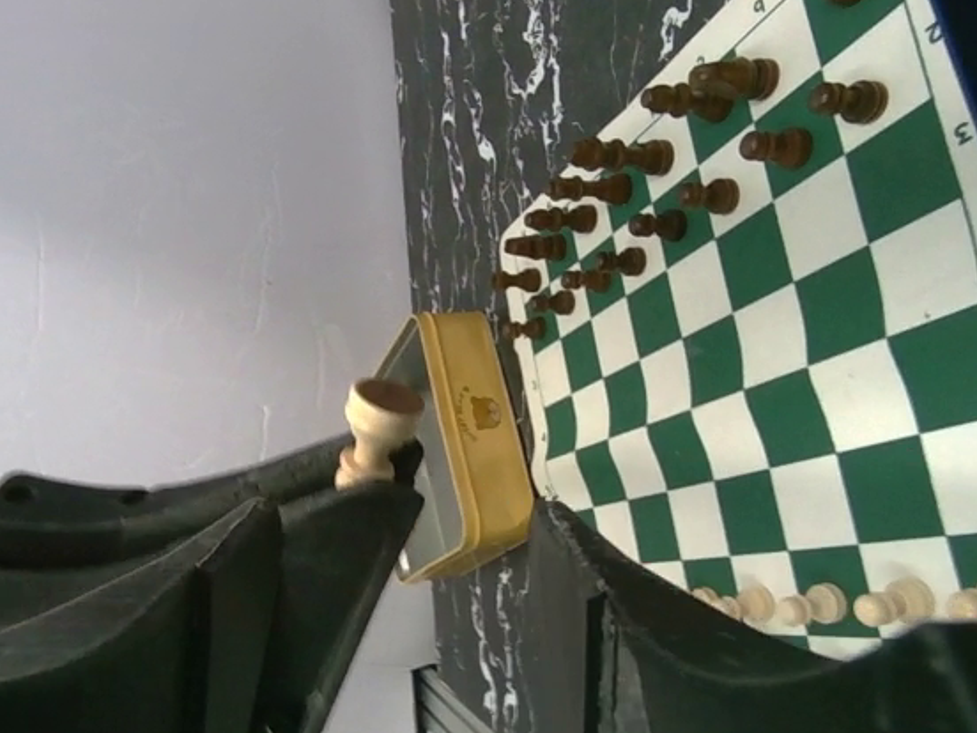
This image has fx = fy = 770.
lateral gap to the board at <811, 427>	16.4 centimeters to the right
the tan pawn at <384, 406> offset from gripper (L/R)	0.3 centimeters to the left
